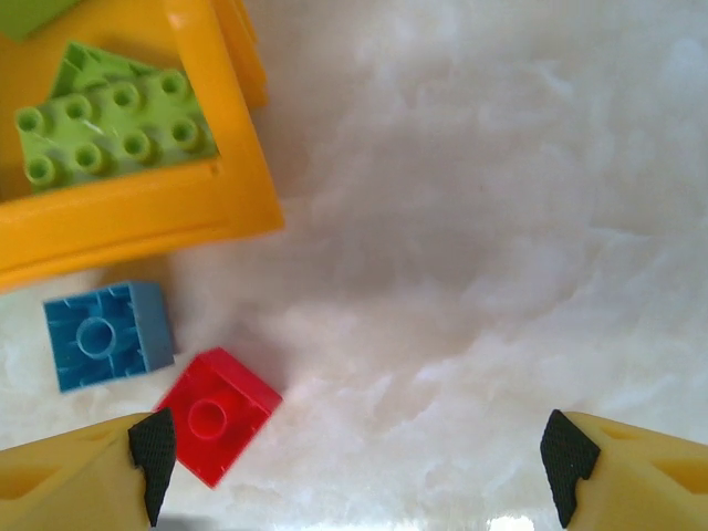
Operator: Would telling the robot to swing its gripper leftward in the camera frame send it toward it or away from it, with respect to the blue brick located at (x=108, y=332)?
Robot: Toward it.
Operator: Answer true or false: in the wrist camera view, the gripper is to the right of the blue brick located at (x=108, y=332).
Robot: True.
